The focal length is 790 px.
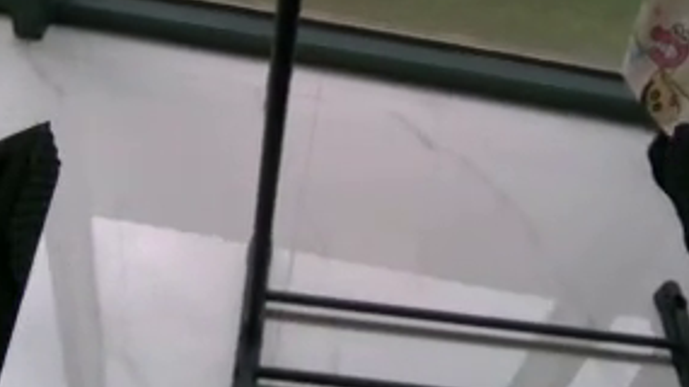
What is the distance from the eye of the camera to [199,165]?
58.13 inches

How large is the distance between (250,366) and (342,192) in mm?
461

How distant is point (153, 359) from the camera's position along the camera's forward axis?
3.832 feet

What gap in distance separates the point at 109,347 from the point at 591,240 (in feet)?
2.987

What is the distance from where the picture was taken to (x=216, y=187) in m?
1.445

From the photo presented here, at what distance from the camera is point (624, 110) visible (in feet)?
6.004

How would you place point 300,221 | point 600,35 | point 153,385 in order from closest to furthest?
point 153,385 → point 300,221 → point 600,35

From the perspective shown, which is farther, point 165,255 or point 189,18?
point 189,18

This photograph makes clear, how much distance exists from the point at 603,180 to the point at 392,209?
48.0 cm

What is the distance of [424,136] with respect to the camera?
5.454 ft

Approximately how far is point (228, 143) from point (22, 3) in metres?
0.534

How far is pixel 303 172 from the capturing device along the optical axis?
4.972 feet

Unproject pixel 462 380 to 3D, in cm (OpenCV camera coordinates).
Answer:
(18.4, 29.5, 126.9)

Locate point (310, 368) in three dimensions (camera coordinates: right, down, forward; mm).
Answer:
(-54, 271, 1231)

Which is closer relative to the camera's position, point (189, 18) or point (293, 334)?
point (293, 334)

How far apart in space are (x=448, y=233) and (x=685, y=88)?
693mm

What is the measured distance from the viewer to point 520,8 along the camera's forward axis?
1.792 metres

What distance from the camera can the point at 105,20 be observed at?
1699mm

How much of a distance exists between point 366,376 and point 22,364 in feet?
1.678

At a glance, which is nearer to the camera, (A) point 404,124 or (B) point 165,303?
(B) point 165,303

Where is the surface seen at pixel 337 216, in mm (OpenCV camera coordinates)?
(-15, 42, 1457)

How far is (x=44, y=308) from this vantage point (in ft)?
3.866

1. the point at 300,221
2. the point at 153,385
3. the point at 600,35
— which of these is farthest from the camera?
the point at 600,35
